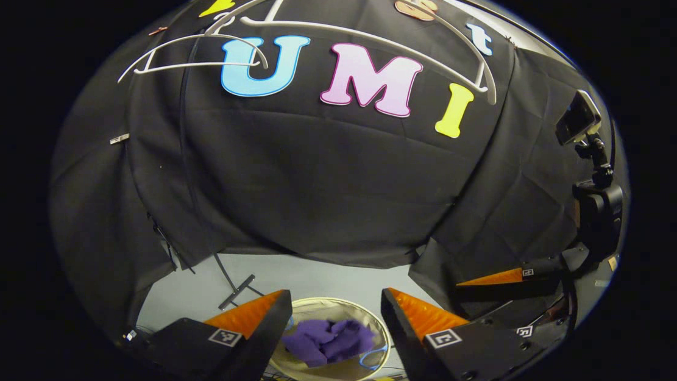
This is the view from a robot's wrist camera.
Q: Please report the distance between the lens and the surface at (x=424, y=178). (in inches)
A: 31.7 inches
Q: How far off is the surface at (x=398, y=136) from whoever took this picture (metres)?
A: 0.686 metres
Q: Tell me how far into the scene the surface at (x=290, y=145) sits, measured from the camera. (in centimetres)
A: 67.1 centimetres
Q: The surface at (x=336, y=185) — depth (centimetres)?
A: 78.7 centimetres
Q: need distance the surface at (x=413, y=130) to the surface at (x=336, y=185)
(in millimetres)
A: 395 millimetres
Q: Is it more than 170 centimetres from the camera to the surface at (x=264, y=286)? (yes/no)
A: no
